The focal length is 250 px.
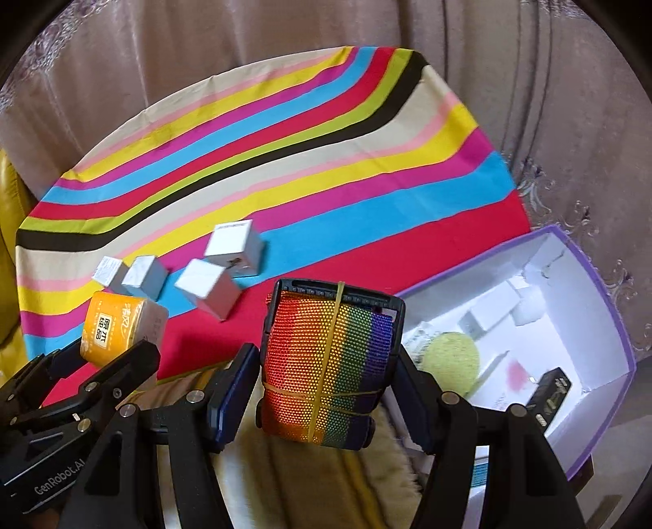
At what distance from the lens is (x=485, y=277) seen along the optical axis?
9.98 inches

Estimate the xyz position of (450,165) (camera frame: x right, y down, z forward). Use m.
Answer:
(0.191, -0.172, 0.305)

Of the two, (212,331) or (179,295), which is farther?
(179,295)

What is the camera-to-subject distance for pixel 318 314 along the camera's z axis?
0.318 ft

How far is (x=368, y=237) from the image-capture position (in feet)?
0.817

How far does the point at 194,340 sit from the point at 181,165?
41.9cm

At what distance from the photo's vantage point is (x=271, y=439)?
115 millimetres

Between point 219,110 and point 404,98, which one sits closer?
point 404,98

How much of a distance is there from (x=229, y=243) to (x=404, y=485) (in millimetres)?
233

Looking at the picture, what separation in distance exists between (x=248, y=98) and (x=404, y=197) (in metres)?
0.454

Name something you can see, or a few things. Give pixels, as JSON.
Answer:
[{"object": "open purple-edged box", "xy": [591, 305]}]

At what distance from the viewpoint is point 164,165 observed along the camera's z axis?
44.0 centimetres

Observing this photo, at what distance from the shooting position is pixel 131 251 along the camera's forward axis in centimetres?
31.1

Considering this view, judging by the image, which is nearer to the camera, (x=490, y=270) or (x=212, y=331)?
(x=212, y=331)

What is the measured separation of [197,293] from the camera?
0.192 meters

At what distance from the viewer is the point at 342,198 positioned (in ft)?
0.947

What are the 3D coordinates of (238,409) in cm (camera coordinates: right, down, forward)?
(-3.0, 4.7, 8.1)

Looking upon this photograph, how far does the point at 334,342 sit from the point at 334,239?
174 mm
